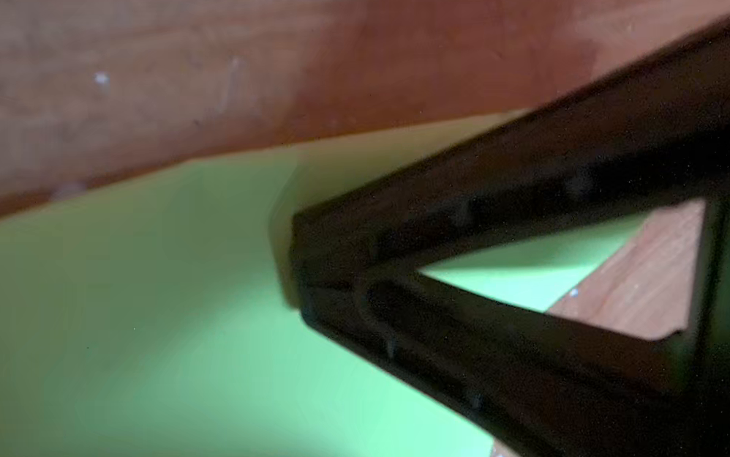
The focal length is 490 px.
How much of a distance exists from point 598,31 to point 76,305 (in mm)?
146

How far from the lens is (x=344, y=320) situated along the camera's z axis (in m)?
0.080

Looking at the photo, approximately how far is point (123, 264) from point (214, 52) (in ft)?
0.109

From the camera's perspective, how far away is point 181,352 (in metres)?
0.074

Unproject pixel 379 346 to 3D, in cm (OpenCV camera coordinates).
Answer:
(0.2, 1.8, 7.9)

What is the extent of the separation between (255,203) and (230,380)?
27 millimetres

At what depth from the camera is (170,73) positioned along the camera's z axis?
75 millimetres

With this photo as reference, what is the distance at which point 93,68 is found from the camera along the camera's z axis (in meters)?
0.069

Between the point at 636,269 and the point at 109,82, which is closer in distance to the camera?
the point at 109,82

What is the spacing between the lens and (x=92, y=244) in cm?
6.7

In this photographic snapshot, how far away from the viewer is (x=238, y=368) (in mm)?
79

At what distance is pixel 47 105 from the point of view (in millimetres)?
66

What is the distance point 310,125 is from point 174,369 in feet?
0.145

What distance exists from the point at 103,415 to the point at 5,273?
0.071 ft

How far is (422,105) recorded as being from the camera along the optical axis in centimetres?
10.4

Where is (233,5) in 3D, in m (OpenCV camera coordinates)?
(-0.021, -0.033, 0.081)

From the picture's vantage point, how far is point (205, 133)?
78 millimetres

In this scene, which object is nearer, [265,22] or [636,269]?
[265,22]

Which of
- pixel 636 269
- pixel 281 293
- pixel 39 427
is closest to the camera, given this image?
pixel 39 427

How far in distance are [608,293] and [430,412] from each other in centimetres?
7.8

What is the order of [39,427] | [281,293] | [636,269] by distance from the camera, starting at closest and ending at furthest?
[39,427] → [281,293] → [636,269]

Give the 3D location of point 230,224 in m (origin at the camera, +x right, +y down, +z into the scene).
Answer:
(-0.021, 0.000, 0.079)

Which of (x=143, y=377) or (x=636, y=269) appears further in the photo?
(x=636, y=269)
